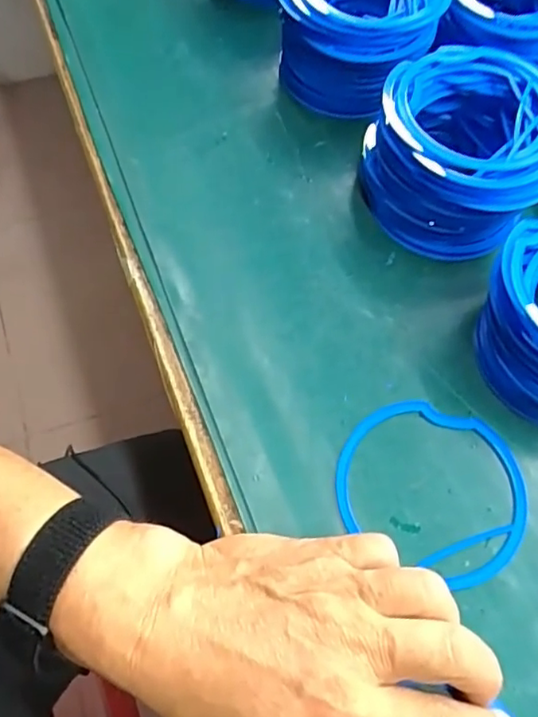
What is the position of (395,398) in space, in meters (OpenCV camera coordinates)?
(0.068, 0.022, 0.324)

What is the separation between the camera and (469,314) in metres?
0.355

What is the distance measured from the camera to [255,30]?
0.460 metres

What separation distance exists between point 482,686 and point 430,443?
11.5cm

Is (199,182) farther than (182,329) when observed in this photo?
Yes

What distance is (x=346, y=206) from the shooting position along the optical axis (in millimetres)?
382

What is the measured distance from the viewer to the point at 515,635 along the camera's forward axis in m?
0.278

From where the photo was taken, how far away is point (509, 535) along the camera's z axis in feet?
0.973

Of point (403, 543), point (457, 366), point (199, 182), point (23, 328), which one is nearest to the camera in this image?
point (403, 543)

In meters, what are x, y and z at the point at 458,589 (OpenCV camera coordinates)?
(0.089, 0.109, 0.284)

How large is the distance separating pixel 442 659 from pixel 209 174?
0.313m

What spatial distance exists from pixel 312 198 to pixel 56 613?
0.918 feet

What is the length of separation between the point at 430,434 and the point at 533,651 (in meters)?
0.109

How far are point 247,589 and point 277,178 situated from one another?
0.256 metres

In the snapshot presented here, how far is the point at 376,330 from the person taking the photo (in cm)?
34.4

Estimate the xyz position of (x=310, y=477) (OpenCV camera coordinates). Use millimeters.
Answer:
(21, 61, 304)

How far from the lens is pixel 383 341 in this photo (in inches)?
13.42

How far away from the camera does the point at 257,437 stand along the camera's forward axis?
31.2 cm

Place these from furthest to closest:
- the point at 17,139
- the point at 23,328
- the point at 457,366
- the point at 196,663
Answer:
the point at 17,139 > the point at 23,328 > the point at 457,366 > the point at 196,663

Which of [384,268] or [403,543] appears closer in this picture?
[403,543]

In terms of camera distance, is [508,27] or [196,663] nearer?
[196,663]

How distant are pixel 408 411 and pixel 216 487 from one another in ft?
0.361

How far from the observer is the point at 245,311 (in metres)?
0.342
